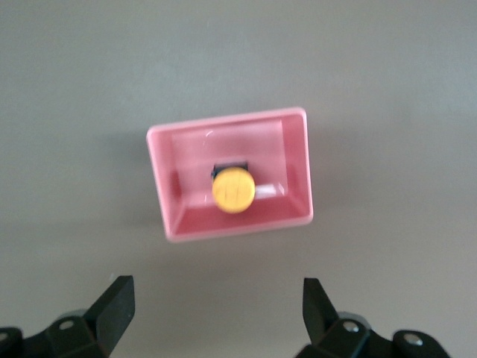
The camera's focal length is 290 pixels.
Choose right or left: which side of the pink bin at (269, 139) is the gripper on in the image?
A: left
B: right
A
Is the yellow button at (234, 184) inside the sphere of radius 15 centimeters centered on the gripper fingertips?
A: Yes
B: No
A
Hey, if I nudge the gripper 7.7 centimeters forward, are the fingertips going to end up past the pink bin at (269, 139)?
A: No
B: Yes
A
